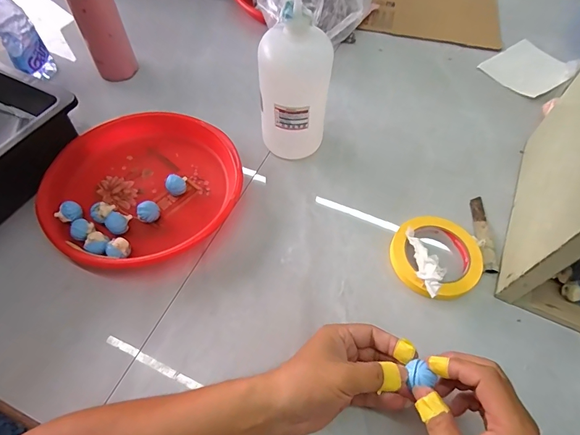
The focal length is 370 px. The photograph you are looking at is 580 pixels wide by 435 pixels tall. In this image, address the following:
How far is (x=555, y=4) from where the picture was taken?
2.558 feet

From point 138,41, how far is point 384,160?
0.485 m

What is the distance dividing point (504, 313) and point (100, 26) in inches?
26.91

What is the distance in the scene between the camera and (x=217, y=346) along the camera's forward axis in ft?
1.351

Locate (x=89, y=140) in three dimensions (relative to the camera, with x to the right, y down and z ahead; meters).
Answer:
(-0.288, -0.110, 0.532)

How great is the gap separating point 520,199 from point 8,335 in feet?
2.166

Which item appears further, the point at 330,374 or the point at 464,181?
the point at 464,181

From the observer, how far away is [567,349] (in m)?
0.415

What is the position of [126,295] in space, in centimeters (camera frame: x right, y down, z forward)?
(-19.6, 9.3, 44.5)

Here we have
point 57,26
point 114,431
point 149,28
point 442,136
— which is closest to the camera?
point 114,431

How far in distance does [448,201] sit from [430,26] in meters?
0.433

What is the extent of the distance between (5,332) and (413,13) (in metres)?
0.875

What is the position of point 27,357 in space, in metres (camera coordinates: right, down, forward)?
(-0.291, 0.155, 0.411)

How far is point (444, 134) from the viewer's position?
23.28 inches

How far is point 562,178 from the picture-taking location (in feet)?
1.311

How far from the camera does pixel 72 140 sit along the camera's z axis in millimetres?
518

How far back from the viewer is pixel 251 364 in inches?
15.76

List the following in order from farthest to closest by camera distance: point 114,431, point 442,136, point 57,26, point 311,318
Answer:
point 57,26
point 442,136
point 311,318
point 114,431

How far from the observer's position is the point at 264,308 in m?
0.434

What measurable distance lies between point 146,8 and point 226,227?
0.508 metres

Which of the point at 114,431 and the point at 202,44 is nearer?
the point at 114,431

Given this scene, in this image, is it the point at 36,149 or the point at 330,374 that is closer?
the point at 330,374

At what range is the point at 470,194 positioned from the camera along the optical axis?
528mm
